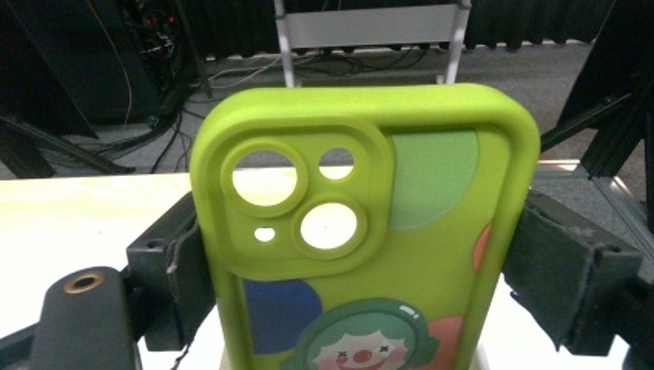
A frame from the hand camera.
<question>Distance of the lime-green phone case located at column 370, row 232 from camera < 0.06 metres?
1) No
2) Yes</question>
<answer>1</answer>
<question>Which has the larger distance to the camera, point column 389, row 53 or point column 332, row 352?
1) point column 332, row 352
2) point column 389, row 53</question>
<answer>2</answer>
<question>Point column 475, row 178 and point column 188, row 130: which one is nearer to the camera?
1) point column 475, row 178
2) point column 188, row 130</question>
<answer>1</answer>
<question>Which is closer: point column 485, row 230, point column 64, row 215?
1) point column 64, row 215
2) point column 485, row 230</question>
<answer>2</answer>
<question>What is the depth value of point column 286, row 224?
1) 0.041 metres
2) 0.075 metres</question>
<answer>2</answer>
